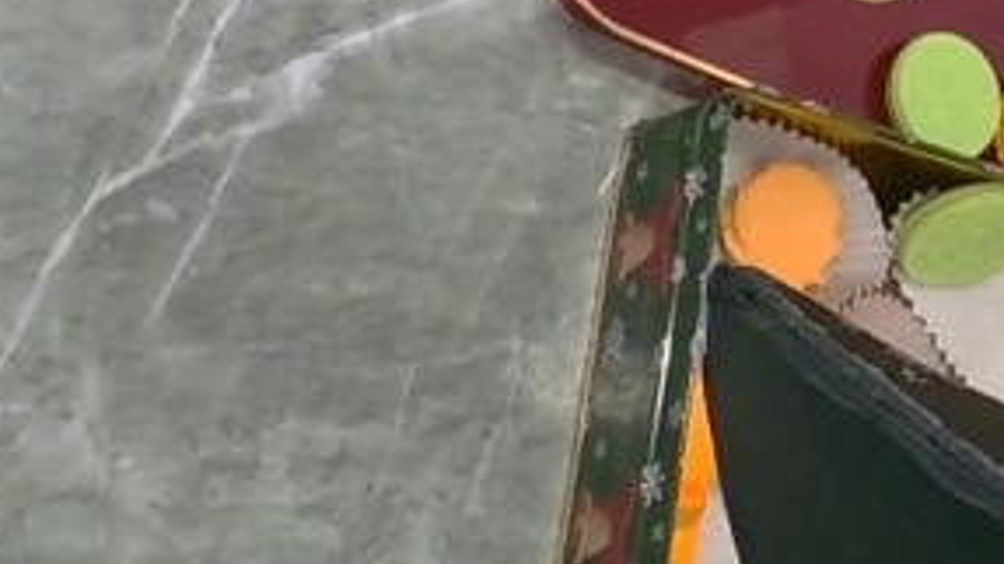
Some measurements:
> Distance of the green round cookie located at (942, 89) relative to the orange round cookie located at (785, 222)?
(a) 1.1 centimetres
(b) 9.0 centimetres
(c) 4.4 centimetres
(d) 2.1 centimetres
(b)
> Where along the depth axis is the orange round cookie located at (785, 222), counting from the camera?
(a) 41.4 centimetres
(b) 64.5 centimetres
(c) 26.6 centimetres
(a)
